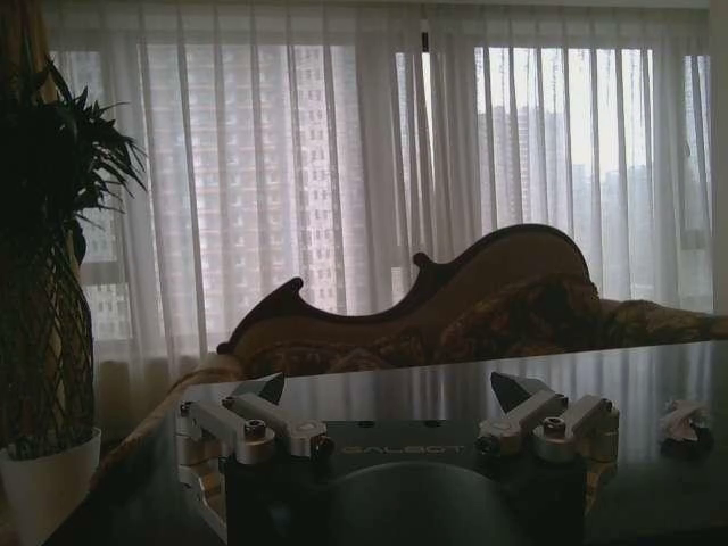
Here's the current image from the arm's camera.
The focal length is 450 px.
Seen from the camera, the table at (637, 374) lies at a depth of 0.62m.
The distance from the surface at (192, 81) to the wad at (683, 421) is 2.59m.
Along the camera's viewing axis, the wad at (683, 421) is 0.43m out.
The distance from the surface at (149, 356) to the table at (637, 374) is 2.39m.
